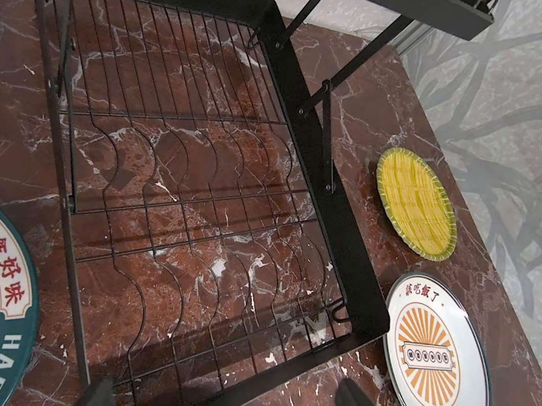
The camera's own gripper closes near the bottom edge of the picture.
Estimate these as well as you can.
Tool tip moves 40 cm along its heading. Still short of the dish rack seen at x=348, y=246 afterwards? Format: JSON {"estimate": false}
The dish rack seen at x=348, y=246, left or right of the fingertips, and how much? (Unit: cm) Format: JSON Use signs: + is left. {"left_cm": -13.4}
